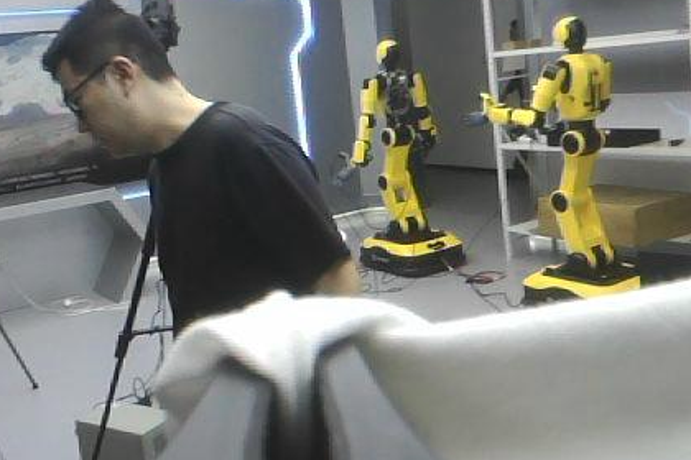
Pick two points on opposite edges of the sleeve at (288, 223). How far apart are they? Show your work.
Real size ≈ 21.8 cm
Edge pixels: (254, 143), (313, 282)
Apparent size = √((313 - 254)² + (282 - 143)²) = 151 px
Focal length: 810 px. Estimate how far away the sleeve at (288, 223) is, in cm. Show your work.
Depth = focal length · real size / apparent size = 810 · 21.8 / 151 = 116.9 cm
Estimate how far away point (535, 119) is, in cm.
392.7
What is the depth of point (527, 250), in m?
4.640
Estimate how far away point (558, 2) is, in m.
4.759
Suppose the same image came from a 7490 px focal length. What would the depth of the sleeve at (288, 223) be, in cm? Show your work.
Depth = focal length · real size / apparent size = 7490 · 21.8 / 151 = 1081.3 cm
